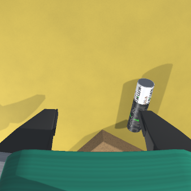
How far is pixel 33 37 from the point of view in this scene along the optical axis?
7.18 inches

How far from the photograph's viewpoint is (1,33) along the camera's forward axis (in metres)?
0.18

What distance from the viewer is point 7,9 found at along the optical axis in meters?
0.16

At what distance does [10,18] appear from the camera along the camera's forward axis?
0.557 feet

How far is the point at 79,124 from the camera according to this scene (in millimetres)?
252

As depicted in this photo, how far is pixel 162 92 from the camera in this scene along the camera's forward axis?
228mm
